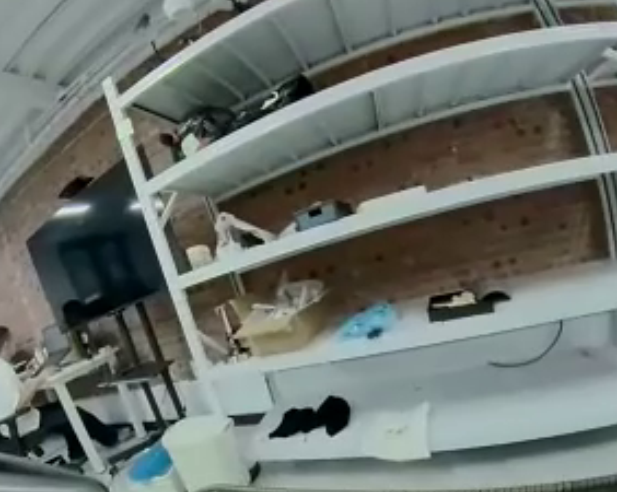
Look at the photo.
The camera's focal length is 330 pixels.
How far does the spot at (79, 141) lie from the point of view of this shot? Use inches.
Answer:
84.6 in
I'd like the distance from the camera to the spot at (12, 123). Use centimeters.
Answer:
214.9 cm
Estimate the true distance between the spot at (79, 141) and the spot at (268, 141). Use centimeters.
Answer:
175.3 cm
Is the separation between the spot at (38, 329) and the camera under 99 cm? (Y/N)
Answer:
N
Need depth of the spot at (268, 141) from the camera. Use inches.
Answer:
51.3 in
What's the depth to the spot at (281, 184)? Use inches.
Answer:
72.4 in
